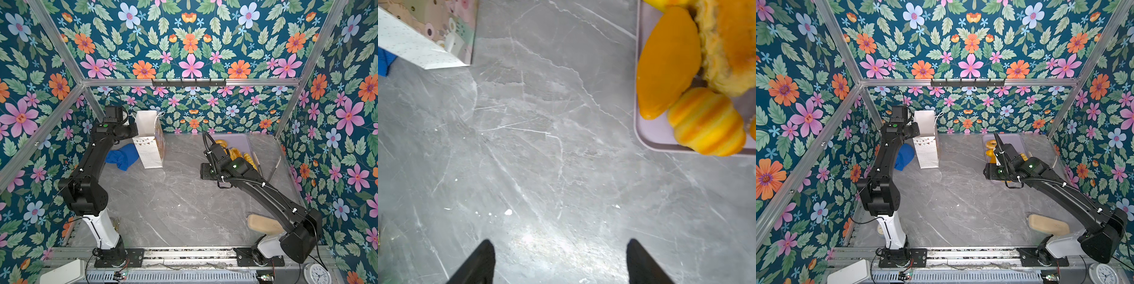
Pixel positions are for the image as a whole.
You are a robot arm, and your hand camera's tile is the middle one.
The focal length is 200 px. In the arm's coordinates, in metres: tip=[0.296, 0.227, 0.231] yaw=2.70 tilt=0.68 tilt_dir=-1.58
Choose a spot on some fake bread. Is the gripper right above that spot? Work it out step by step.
Fake bread: at (669, 61)
Going straight down, the gripper lands at: (603, 190)
Offset right in the picture: about 0.086 m
Offset up in the picture: about 0.148 m
Picture right, in the arm's axes = (cos(yaw), sin(yaw)) = (cos(2.70), sin(2.70)) = (-0.904, 0.427)
Picture up, in the arm's axes = (-sin(yaw), cos(yaw)) = (-0.427, -0.904)
Move = offset right * picture right + offset up * picture up = 0.086 * (-0.904, 0.427) + 0.148 * (-0.427, -0.904) = (-0.141, -0.097) m
Target = tip + move = (0.296, 0.227) + (-0.141, -0.097) = (0.155, 0.130) m
Length of the move = sqrt((-0.141)^2 + (-0.097)^2) = 0.171 m
Lined up (within 0.02 m)? 0.171 >= 0.02, so no
